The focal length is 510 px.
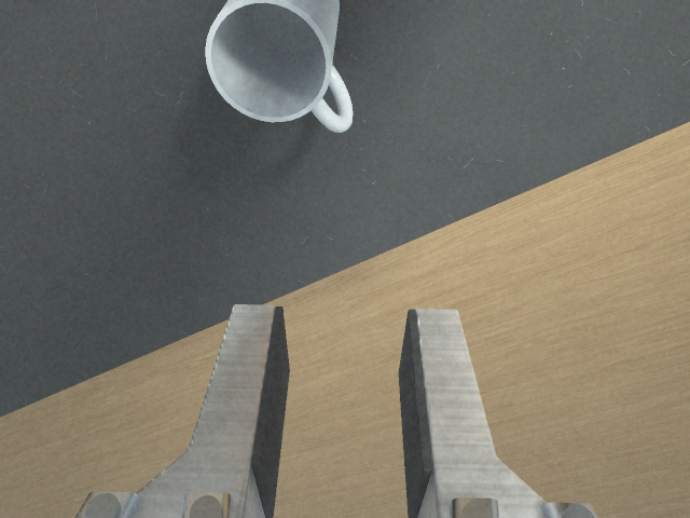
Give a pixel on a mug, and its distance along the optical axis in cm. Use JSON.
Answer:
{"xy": [278, 59], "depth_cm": 34.5}

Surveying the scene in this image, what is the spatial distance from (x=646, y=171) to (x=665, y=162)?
53 millimetres

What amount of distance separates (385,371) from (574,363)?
0.791 m

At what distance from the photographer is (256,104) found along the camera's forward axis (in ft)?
0.963

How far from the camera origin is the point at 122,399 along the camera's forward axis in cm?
244.0

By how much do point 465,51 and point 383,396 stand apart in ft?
7.013

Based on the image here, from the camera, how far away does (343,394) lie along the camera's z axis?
2.343 metres

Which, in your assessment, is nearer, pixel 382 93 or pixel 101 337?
pixel 382 93

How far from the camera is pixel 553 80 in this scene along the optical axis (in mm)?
369

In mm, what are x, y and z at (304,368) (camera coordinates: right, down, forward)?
(-177, 478, 2215)

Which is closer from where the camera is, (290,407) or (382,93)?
(382,93)

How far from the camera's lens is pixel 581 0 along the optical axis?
0.333 meters

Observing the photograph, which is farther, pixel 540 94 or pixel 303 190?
pixel 303 190

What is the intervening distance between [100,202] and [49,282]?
0.139m

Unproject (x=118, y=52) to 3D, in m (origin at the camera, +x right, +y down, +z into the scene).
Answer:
(-0.164, -0.149, 0.366)

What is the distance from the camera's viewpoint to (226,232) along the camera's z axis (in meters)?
0.478

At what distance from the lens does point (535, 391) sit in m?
2.273

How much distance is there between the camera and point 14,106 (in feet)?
1.304
